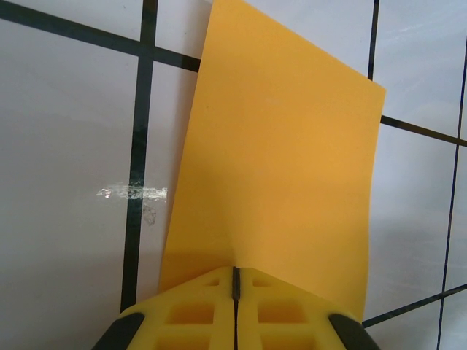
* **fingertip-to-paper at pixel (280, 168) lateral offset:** right: 1.6 cm
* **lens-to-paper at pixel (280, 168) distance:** 10.4 cm
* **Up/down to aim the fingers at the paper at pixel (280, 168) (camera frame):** up
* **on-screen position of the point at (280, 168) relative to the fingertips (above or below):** above
